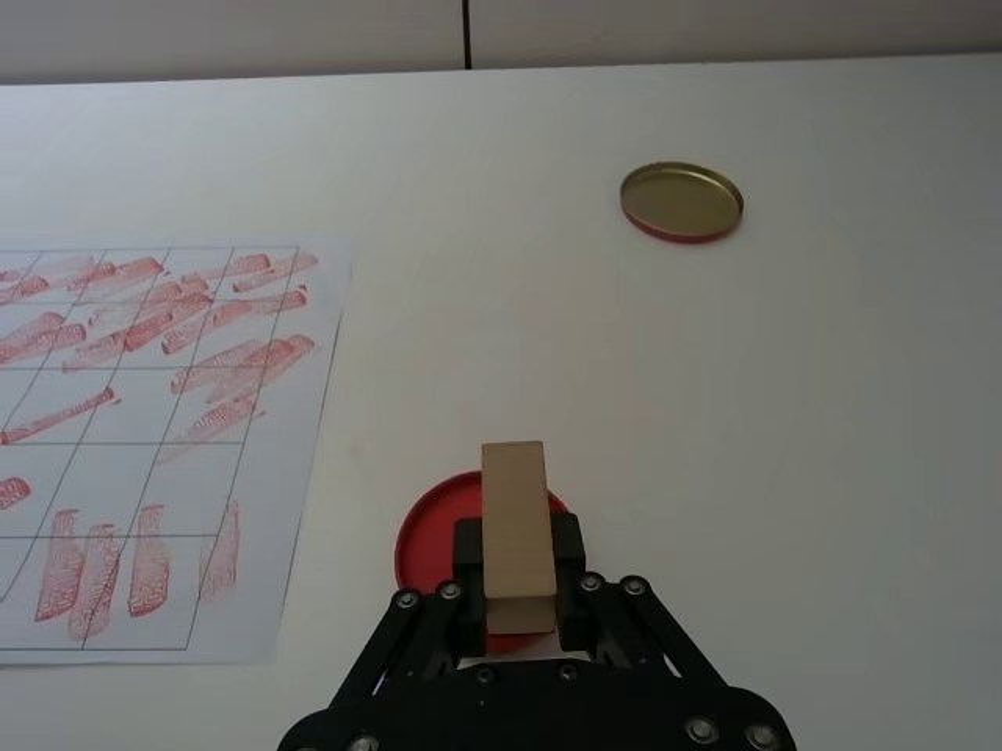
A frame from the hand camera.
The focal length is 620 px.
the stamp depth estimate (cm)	16.4
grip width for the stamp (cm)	1.8
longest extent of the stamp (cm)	5.1
